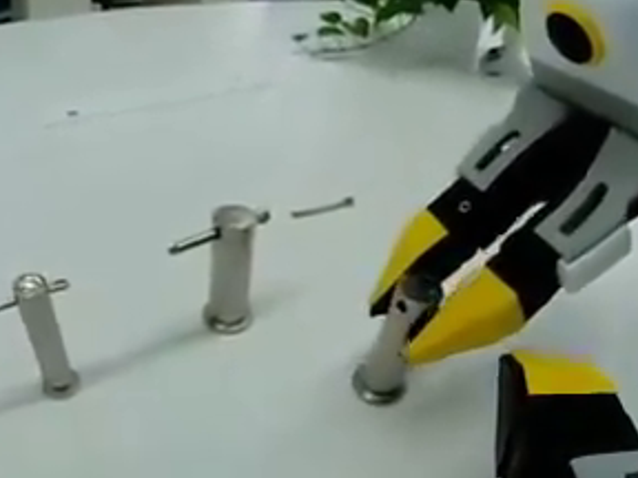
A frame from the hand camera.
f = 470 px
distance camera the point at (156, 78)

52.9 centimetres

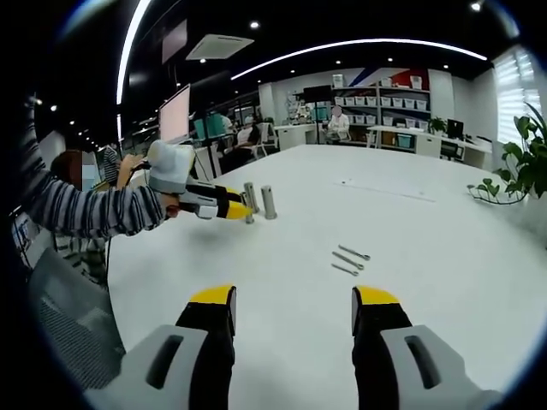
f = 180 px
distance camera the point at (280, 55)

330.5 centimetres

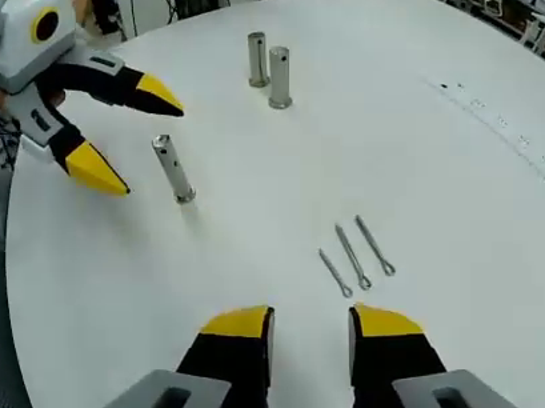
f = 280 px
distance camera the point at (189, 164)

24.8 centimetres

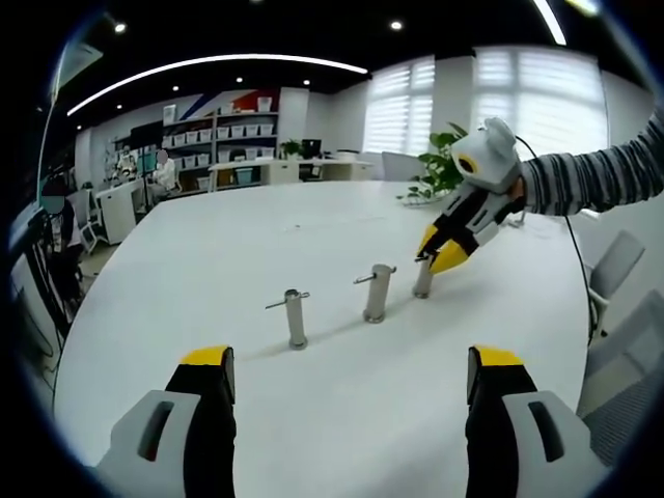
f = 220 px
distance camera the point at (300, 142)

311.1 centimetres

